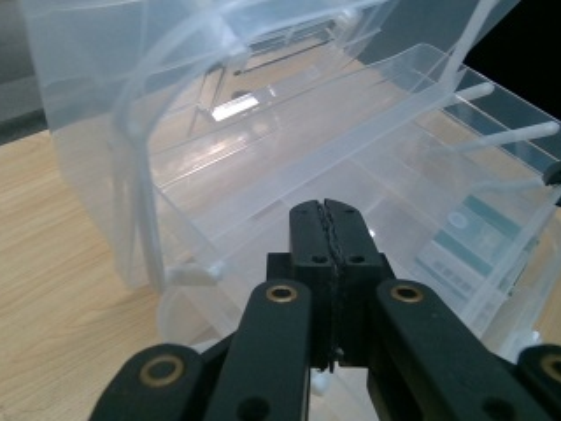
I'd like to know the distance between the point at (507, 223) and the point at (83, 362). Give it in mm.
Approximately 388 millimeters.
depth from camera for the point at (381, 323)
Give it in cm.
Approximately 7.0 centimeters.
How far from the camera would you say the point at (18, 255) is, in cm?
Approximately 34.1 centimeters.
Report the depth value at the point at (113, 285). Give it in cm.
Approximately 33.9 centimeters.
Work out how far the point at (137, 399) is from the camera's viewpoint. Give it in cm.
Approximately 5.1 centimeters.
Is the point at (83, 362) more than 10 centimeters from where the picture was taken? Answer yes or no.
Yes.
